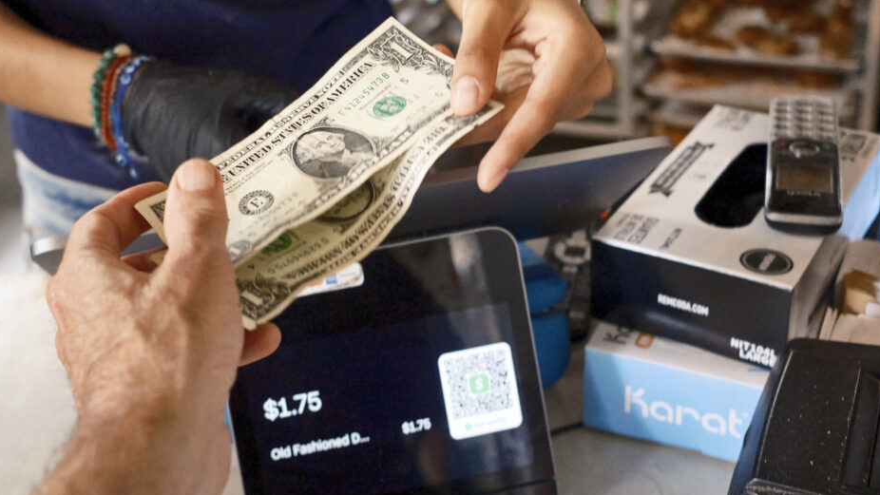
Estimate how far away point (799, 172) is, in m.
0.940
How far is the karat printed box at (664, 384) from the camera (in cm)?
84.2
